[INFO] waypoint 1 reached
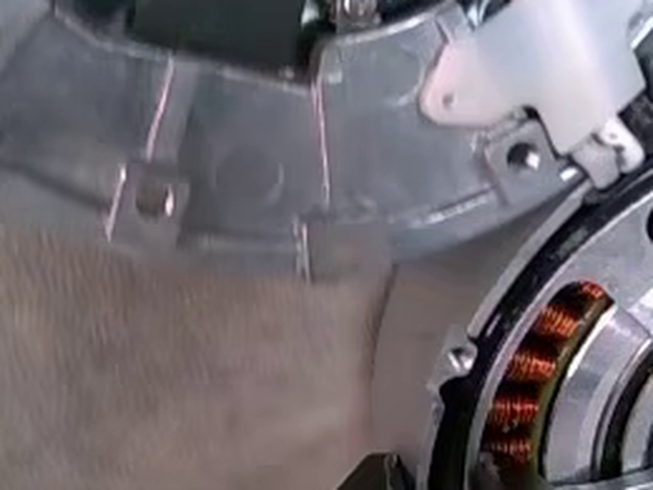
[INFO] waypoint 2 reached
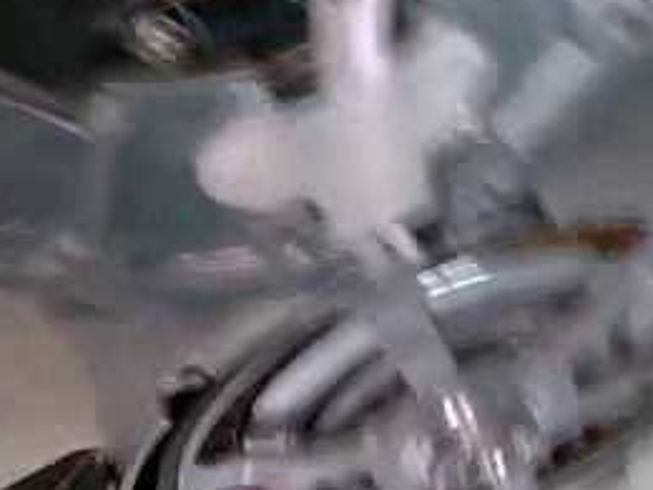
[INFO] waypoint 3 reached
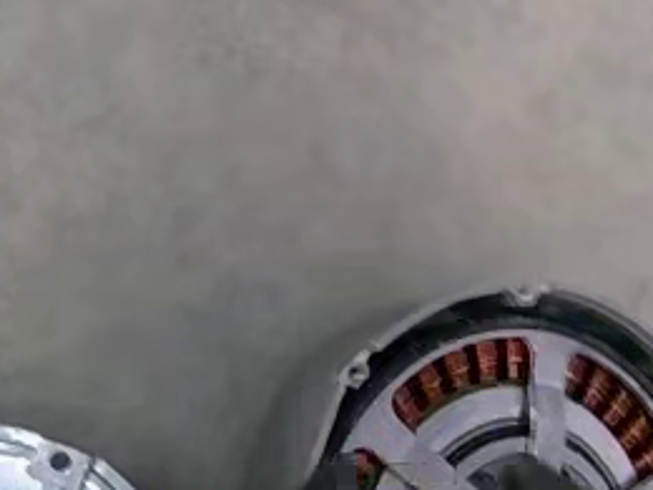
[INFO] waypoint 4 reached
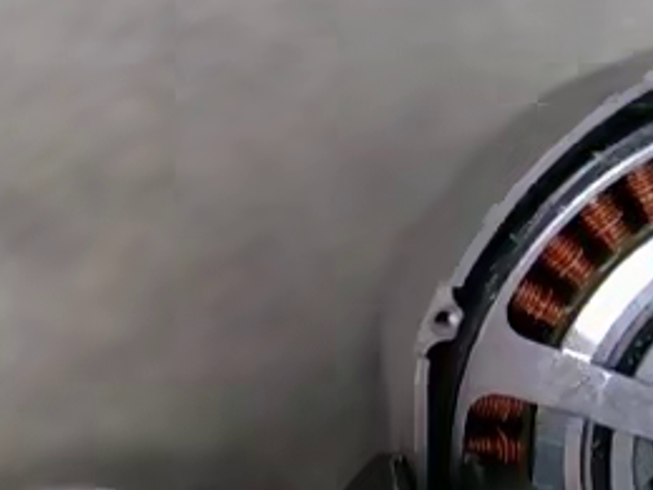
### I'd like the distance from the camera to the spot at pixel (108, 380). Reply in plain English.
Along the camera's viewing axis, the spot at pixel (108, 380) is 135 mm out.

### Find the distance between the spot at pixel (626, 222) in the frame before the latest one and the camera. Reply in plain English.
Relative to the camera, the spot at pixel (626, 222) in the frame before the latest one sits at a depth of 211 mm.

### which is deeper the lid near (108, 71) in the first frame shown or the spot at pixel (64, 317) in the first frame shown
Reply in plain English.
Ranking the lid near (108, 71) in the first frame shown and the spot at pixel (64, 317) in the first frame shown by depth, the farther comes out as the spot at pixel (64, 317) in the first frame shown.

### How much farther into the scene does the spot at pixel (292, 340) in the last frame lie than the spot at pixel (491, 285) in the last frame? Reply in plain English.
The spot at pixel (292, 340) in the last frame sits deeper in the scene than the spot at pixel (491, 285) in the last frame, by 48 mm.

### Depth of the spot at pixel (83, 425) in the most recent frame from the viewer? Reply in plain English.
The spot at pixel (83, 425) in the most recent frame lies at roughly 133 mm from the camera.

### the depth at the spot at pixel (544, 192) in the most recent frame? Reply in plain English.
The spot at pixel (544, 192) in the most recent frame lies at roughly 99 mm from the camera.

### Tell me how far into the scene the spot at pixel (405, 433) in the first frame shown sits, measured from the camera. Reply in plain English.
From the lens, the spot at pixel (405, 433) in the first frame shown is about 101 mm away.

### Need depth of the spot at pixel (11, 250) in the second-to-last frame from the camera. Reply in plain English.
The z-distance from the camera to the spot at pixel (11, 250) in the second-to-last frame is 156 mm.

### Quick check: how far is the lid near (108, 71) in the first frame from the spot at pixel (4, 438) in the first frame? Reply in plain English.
The estimated distance from the spot at pixel (4, 438) in the first frame to the lid near (108, 71) in the first frame is 51 mm.

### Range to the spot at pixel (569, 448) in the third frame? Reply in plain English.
The camera sees the spot at pixel (569, 448) in the third frame at a depth of 127 mm.

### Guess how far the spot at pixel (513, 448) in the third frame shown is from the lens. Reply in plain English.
The distance between the lens and the spot at pixel (513, 448) in the third frame shown is 126 mm.

